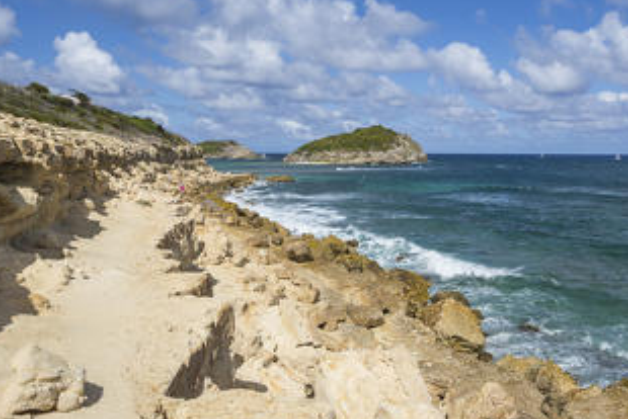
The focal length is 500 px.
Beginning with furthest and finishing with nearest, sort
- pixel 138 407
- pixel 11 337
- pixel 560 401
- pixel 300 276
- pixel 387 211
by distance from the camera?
pixel 387 211
pixel 300 276
pixel 560 401
pixel 11 337
pixel 138 407

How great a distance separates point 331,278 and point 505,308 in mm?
6569

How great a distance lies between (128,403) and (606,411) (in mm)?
9248

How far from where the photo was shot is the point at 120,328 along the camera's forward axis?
28.1ft

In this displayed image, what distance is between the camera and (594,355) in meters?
13.4

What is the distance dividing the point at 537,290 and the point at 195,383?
1578cm

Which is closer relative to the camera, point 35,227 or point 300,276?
point 35,227

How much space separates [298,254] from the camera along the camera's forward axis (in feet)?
69.9

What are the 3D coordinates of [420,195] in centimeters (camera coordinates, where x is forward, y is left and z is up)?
(5722, -1286, 163)

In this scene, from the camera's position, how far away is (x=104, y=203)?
18.5 meters

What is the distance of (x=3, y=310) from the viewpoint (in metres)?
8.57

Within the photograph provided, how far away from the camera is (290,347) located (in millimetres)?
10560

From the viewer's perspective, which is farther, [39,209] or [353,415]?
[39,209]

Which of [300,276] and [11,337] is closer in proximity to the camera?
[11,337]

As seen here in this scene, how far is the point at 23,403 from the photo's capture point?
5954 millimetres

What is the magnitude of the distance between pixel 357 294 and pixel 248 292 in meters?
5.32

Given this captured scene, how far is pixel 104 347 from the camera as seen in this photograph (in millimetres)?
7932

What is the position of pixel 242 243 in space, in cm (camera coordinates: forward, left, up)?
(2206, 275, -143)

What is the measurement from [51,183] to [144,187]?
13734 mm

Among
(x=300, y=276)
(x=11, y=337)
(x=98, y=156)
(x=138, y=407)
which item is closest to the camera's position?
(x=138, y=407)

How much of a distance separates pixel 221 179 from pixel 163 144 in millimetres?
8698

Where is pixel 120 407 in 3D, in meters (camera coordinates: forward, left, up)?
(6.45, 2.14, -2.30)

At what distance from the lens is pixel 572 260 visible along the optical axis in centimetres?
2353
